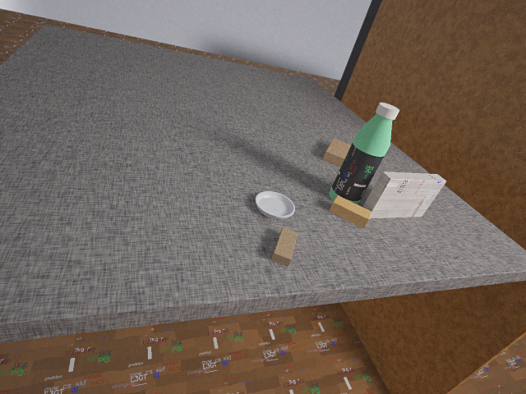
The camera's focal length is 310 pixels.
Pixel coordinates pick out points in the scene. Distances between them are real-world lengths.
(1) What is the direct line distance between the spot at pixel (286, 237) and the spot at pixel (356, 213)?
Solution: 14.4cm
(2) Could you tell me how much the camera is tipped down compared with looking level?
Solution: 33 degrees
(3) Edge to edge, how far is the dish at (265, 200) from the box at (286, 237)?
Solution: 2.5cm
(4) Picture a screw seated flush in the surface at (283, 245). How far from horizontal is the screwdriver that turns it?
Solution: 90 degrees
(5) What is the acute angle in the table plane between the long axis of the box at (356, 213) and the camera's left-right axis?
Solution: 27 degrees
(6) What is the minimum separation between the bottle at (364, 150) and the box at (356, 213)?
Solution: 0.8cm
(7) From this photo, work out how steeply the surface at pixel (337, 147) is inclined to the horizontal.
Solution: 0 degrees
